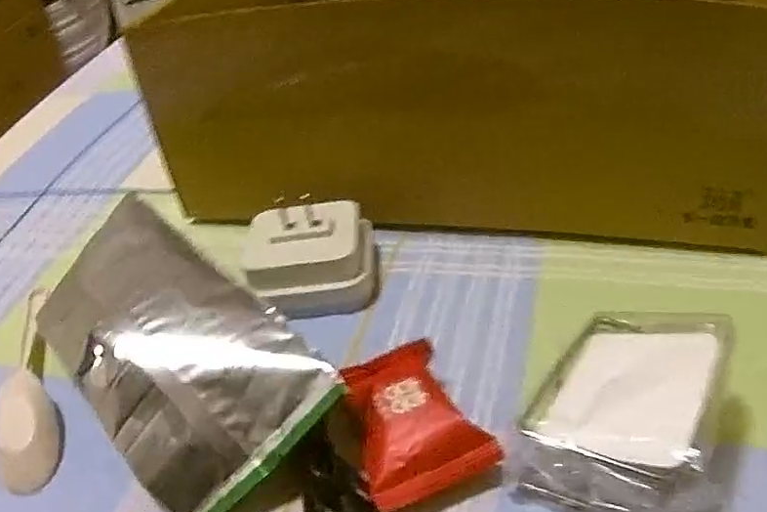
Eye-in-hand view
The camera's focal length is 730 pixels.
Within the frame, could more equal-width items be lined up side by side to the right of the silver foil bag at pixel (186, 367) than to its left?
yes
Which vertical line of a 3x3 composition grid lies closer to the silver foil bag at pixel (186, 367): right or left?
left
